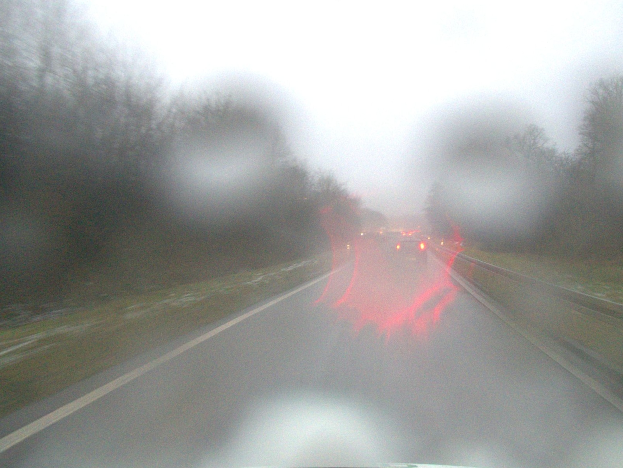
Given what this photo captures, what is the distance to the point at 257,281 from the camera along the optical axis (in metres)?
23.4

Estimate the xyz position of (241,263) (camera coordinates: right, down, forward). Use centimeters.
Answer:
(-402, 160, 3657)

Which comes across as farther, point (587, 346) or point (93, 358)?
point (587, 346)

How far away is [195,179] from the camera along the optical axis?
1167 inches

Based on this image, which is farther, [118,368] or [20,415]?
[118,368]

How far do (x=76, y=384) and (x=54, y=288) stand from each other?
40.0 feet

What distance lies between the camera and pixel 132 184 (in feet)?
79.9

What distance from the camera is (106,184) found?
22328mm

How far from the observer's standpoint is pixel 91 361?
813 centimetres

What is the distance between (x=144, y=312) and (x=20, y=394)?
702 centimetres

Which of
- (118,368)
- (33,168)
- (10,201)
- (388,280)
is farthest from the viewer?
(388,280)

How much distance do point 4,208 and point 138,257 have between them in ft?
33.0

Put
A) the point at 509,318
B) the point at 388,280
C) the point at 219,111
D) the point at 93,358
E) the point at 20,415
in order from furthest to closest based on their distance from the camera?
the point at 219,111
the point at 388,280
the point at 509,318
the point at 93,358
the point at 20,415

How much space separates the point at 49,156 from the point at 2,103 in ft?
9.09

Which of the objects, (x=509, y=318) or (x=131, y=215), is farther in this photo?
(x=131, y=215)

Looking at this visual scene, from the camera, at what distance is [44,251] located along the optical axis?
61.6ft

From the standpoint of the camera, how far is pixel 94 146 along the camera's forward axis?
78.1 feet

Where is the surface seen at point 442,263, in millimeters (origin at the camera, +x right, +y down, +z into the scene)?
(6147, 1325, 29317)

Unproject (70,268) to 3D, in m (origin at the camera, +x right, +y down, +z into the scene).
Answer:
(-7.64, 1.04, 20.27)

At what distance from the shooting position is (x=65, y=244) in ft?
63.4

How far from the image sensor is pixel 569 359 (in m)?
8.50

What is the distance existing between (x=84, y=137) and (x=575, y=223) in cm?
3721

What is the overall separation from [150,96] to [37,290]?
1635cm
